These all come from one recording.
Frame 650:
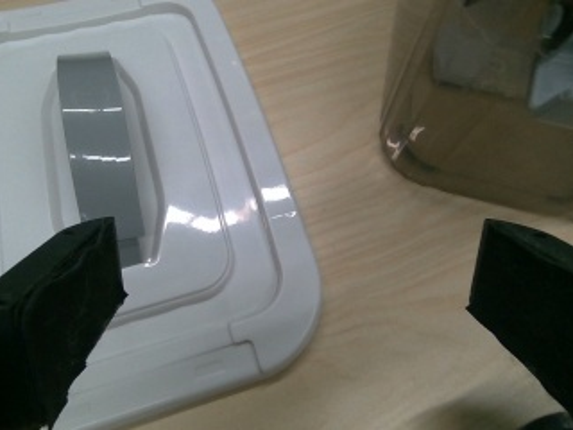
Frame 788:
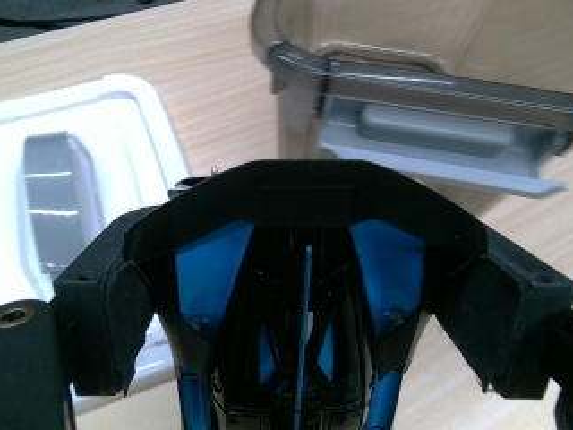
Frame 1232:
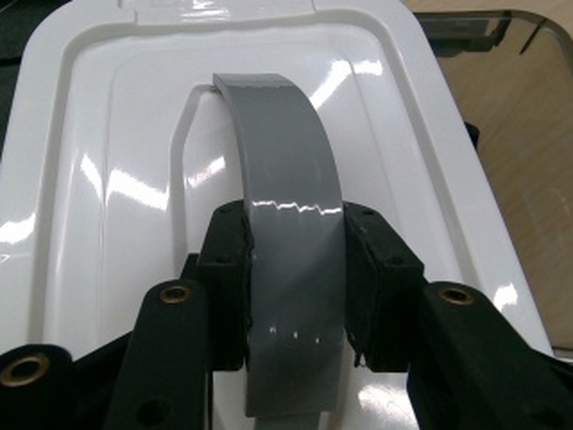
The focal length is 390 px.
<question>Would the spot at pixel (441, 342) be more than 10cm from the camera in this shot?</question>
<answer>No</answer>
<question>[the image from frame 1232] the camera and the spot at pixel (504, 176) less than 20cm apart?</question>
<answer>No</answer>
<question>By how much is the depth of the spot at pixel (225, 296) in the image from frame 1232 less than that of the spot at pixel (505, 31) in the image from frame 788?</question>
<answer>22.3cm</answer>
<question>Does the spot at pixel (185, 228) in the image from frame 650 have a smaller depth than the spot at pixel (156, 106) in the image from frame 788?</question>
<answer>Yes</answer>
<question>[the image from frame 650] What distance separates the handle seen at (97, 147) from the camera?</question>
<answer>15.6cm</answer>
